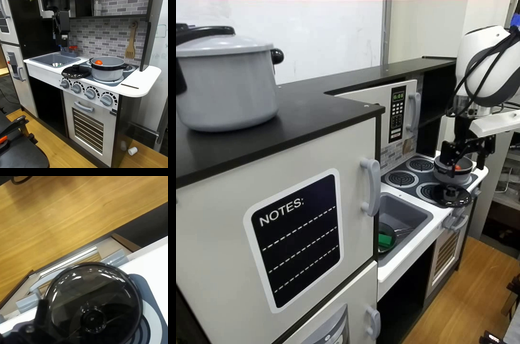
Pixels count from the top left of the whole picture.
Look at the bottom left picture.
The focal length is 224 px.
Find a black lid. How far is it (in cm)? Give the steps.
Location: (92, 304)
Edges: (49, 286), (137, 325)
Span in the image = sqrt((137 - 49)**2 + (325 - 286)**2) = 96 px
Actual span ~ 11.9 cm
Distance = focal length * actual span / span in the image = 224 * 11.9 / 96 = 27.8 cm
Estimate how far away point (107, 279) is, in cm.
26.0
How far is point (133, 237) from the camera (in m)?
0.679
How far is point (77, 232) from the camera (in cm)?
76.5
